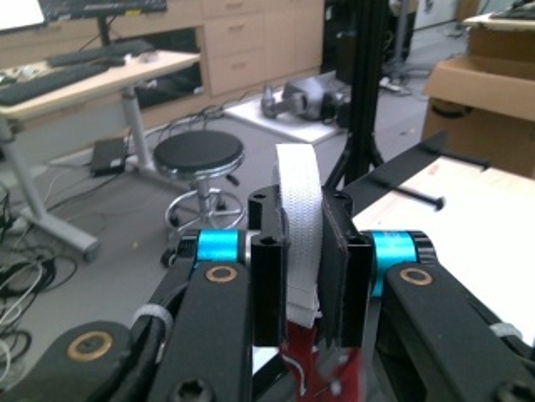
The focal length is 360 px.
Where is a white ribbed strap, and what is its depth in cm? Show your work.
Position in the image: (298, 171)
Opposite edges: (297, 145), (308, 327)
Apparent size = sqrt((308 - 297)^2 + (327 - 145)^2) = 182 px
True size ≈ 5.4 cm
Distance = focal length * true size / apparent size = 360 * 5.4 / 182 = 10.7 cm
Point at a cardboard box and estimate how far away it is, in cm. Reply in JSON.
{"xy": [502, 104], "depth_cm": 146.1}
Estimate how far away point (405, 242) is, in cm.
8.0
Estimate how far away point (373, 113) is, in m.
1.42
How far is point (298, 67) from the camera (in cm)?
338.3
